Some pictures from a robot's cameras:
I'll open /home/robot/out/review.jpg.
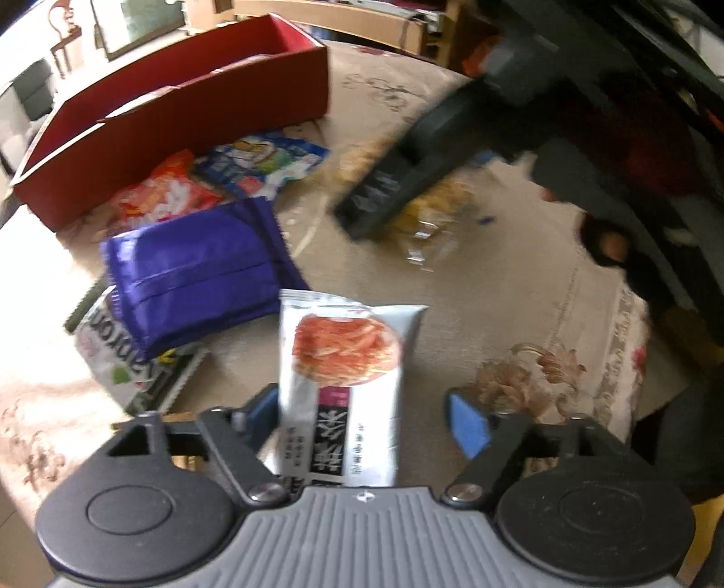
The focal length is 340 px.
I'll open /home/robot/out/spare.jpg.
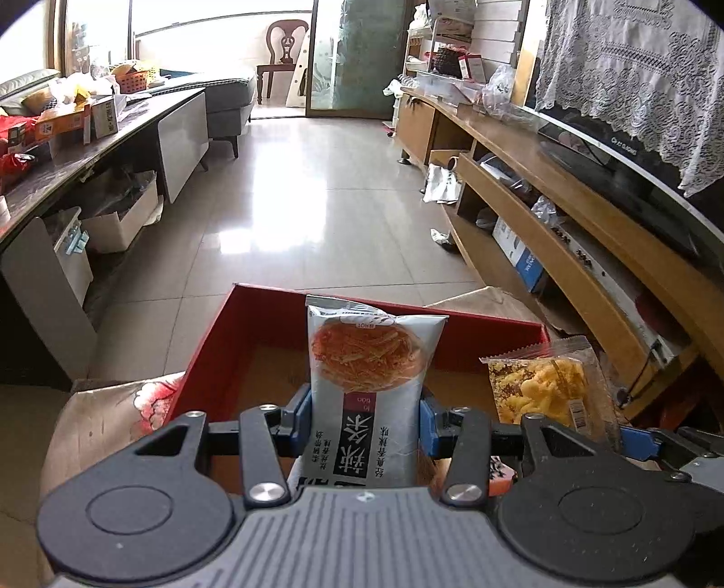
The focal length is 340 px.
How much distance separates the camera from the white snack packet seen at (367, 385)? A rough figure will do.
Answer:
The white snack packet seen at (367, 385) lies at roughly 5 inches from the camera.
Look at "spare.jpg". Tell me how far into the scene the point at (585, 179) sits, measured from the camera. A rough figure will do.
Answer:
The distance from the camera to the point at (585, 179) is 21 inches.
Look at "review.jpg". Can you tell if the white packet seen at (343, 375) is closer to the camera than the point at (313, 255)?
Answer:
Yes
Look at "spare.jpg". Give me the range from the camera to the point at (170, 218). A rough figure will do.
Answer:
The camera is separated from the point at (170, 218) by 39 inches.
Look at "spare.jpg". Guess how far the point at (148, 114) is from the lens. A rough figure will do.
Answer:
Seen from the camera, the point at (148, 114) lies at a depth of 26 inches.
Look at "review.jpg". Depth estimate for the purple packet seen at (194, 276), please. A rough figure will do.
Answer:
The estimated depth of the purple packet seen at (194, 276) from the camera is 6 inches.
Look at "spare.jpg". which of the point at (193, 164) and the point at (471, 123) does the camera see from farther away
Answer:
Of the two, the point at (193, 164) and the point at (471, 123), the farther is the point at (193, 164).
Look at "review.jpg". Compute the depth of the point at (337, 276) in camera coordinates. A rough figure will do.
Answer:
The estimated depth of the point at (337, 276) from the camera is 7 inches.
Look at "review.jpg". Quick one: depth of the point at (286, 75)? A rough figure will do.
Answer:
Relative to the camera, the point at (286, 75) sits at a depth of 8 inches.
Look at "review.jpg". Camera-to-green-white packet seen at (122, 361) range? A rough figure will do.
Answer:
The green-white packet seen at (122, 361) appears at a camera distance of 5 inches.
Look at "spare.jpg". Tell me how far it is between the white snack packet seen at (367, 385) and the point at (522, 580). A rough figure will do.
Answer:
From the white snack packet seen at (367, 385) to the point at (522, 580) it is 4 inches.
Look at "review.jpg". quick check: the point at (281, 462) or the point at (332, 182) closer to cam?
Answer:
Of the point at (281, 462) and the point at (332, 182), nearest the camera position is the point at (281, 462).
